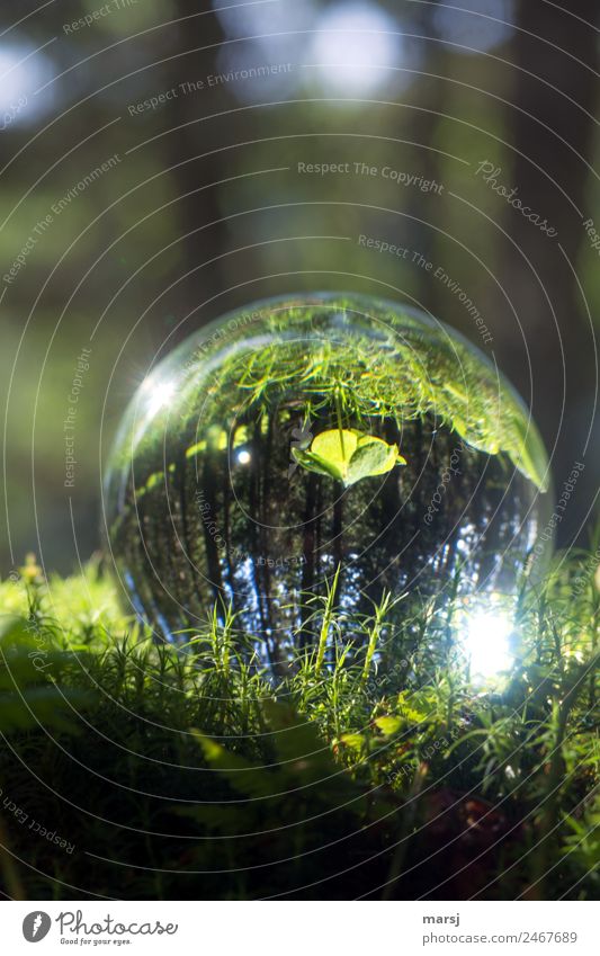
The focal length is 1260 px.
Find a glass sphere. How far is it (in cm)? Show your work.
Pixel: (319, 470)
Opposite edges: (106, 507), (538, 436)
Size in the image = √((538 − 106)² + (507 − 436)²) = 438 px
True size ≈ 8.0 cm
Distance from the camera = focal length × true size / size in the image = 1260 × 8.0 / 438 = 23.0 cm
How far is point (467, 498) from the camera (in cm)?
23.1
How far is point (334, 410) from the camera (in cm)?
22.4
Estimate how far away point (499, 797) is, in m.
0.198
